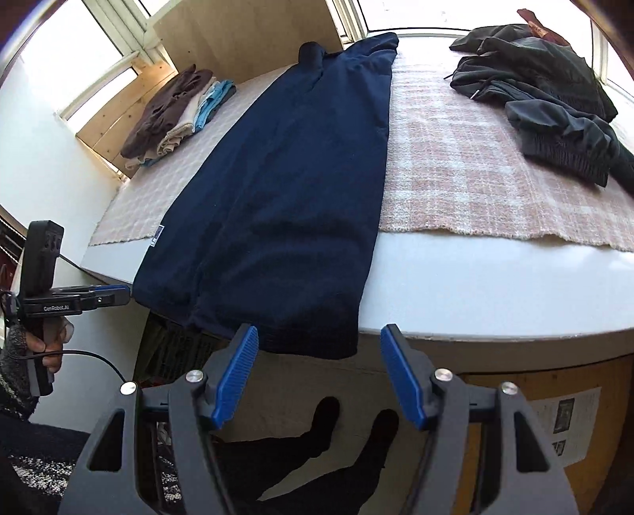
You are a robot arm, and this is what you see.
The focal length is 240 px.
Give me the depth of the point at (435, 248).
15.4 centimeters
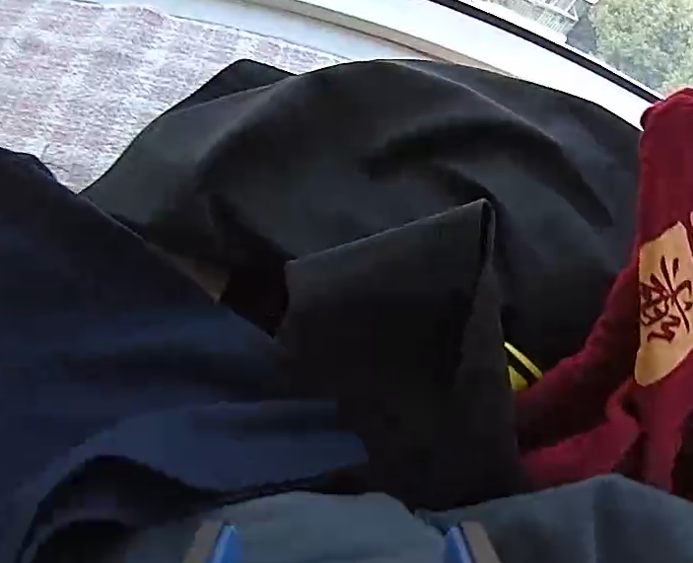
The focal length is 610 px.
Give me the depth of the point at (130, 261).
19.3 centimeters
